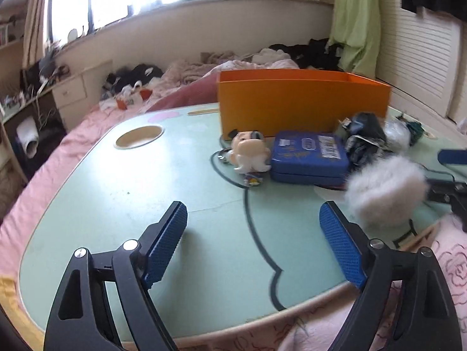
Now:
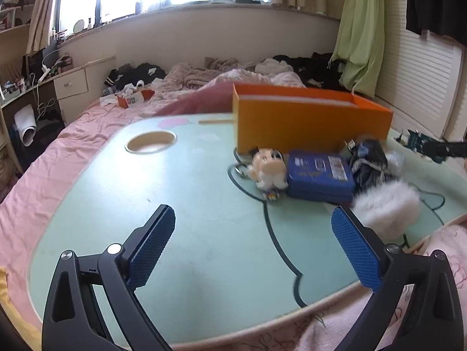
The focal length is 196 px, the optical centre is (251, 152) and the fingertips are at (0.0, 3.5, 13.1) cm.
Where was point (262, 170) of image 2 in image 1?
[239, 152]
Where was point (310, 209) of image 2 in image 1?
[296, 194]
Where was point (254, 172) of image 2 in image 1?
[232, 155]
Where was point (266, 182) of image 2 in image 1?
[244, 165]
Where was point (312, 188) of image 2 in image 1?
[299, 170]
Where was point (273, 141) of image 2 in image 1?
[260, 124]
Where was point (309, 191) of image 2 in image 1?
[296, 173]
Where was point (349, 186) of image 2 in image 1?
[342, 165]
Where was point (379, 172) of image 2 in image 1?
[375, 148]
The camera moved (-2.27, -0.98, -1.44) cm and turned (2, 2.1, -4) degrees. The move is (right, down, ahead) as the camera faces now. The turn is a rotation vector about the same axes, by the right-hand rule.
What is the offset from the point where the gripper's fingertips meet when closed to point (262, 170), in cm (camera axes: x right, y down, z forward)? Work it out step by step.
Same point in image 1: (239, 152)
Lens distortion: small
Without the rotation = (239, 152) rotated by (-2, -2.1, 4) degrees = (232, 158)
Disparity in x = 232 − 262 = -30 px
Pixels from centre = 232 − 251 = -19 px
Depth = (focal length × move right − pixels from centre × move ahead) / disparity = (196 × (-2.27) − (-19) × (-1.44)) / (-30) = (-444.92 − 27.36) / (-30) = -472.28 / (-30) = 15.7 cm
Right of the camera = (x − centre x) × depth / focal length = (262 − 251) × 15.7 / 196 = 0.9 cm
Down from the camera = (y − centre y) × depth / focal length = (170 − 152) × 15.7 / 196 = 1.4 cm
Offset = (right, down, depth) − fingertips = (0.9, 1.4, 15.7) − (0.0, 3.5, 13.1) = (0.9, -2.1, 2.6) cm
If I closed now, would that point be between the fingertips? no
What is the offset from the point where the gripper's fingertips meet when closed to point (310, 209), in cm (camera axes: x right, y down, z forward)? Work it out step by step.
Same point in image 1: (296, 194)
Lens distortion: too large to triangulate
Depth ≈ 15.7 cm
Right of the camera ≈ 5.0 cm
Down from the camera ≈ 4.9 cm
Offset = (right, down, depth) − fingertips = (5.0, 4.9, 15.7) − (0.0, 3.5, 13.1) = (5.0, 1.4, 2.6) cm
If I closed now, would that point be between the fingertips? no
